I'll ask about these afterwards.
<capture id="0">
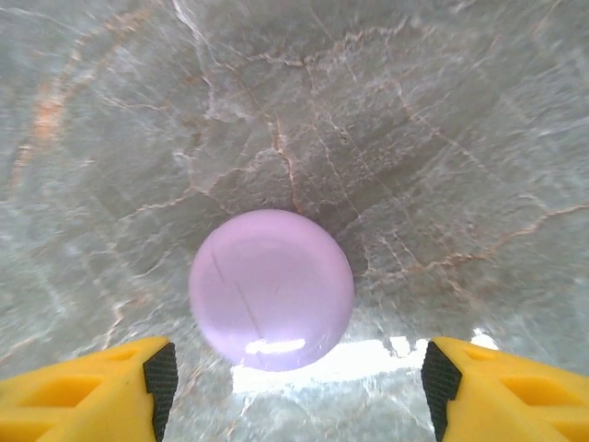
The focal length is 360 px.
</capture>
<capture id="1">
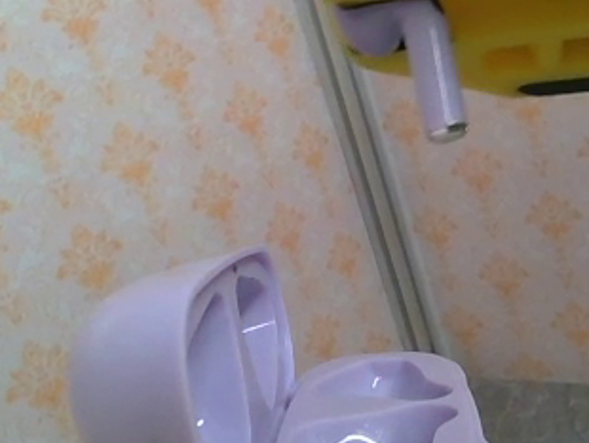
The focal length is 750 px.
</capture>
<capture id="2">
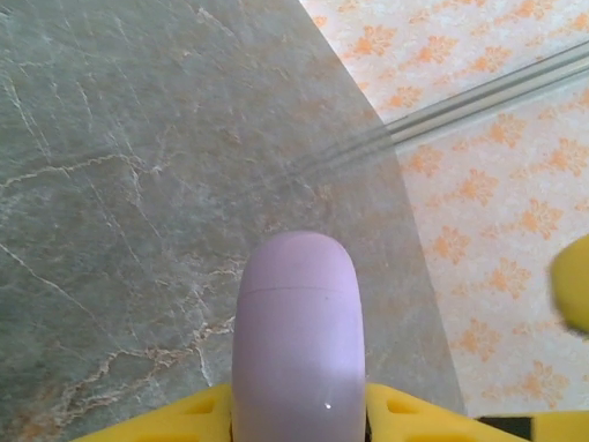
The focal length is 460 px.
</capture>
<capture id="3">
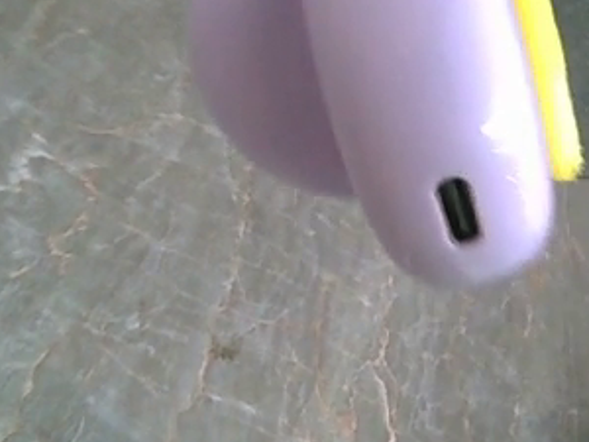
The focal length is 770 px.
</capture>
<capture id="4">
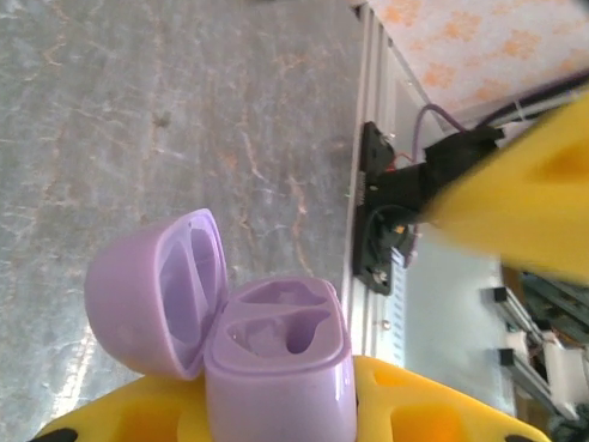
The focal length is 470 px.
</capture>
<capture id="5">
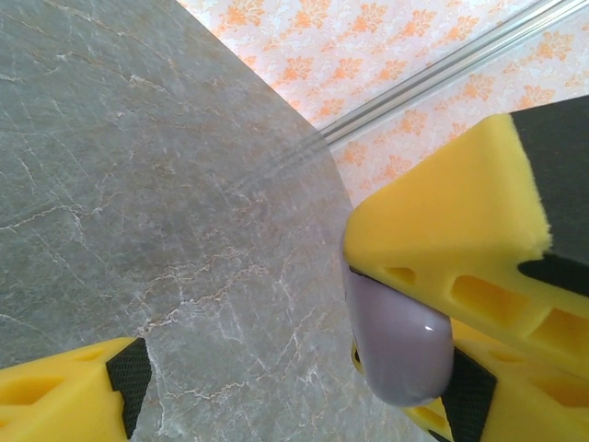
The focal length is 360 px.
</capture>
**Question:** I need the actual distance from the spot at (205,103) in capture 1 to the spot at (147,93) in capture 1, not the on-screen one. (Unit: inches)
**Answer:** 2.5

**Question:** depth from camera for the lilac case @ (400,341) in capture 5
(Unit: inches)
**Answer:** 2.8

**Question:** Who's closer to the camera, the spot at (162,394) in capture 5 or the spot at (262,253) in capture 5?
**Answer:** spot at (162,394) in capture 5

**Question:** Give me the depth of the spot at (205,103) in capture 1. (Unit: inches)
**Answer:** 27.7

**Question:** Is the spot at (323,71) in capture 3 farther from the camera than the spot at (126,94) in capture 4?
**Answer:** no

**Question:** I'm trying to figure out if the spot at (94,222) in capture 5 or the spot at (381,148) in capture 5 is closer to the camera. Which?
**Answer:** spot at (94,222) in capture 5

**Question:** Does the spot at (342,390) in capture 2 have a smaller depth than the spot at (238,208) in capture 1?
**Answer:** yes

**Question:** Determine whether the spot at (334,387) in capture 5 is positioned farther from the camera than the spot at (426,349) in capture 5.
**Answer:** yes

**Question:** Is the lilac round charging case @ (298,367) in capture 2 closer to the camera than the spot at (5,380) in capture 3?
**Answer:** yes

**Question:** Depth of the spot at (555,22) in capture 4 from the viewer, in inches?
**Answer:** 25.8

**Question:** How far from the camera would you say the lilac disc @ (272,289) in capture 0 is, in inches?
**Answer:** 4.0

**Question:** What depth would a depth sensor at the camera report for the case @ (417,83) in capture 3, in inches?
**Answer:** 2.7

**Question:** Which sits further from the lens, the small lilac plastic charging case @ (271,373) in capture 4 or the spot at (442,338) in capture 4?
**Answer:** spot at (442,338) in capture 4

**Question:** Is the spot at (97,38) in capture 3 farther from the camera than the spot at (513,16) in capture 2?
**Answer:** no

